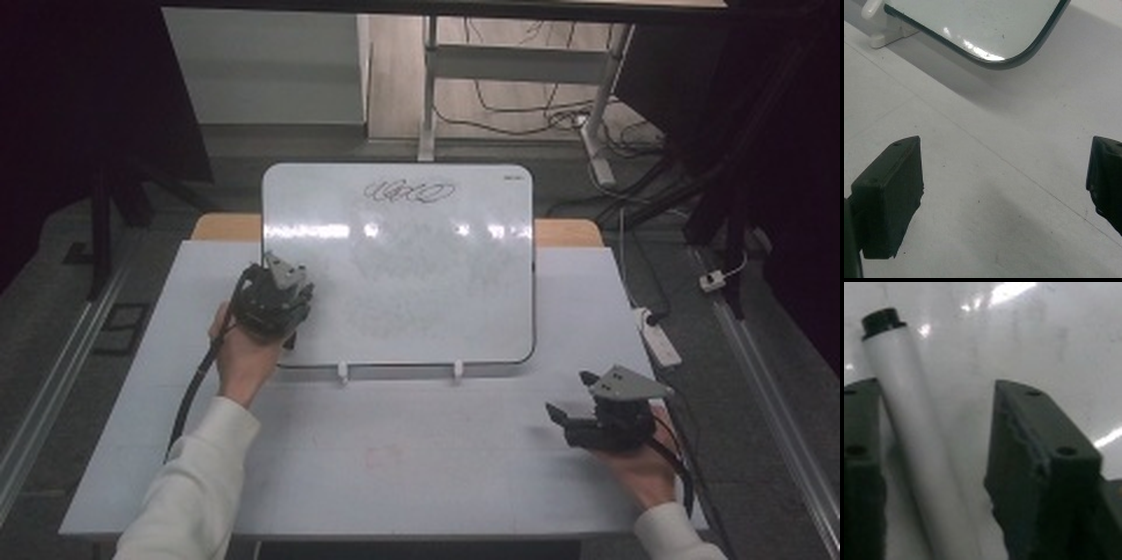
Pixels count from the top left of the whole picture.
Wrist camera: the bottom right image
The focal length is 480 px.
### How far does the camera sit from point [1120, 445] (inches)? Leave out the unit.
4.7

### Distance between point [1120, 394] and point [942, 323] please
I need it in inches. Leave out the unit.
1.8

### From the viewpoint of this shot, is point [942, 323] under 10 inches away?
Yep.

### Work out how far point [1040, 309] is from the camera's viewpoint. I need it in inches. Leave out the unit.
4.6

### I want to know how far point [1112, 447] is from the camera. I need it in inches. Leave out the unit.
4.7

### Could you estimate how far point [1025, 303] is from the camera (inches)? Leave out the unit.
4.6

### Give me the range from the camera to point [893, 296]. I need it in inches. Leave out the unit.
4.3

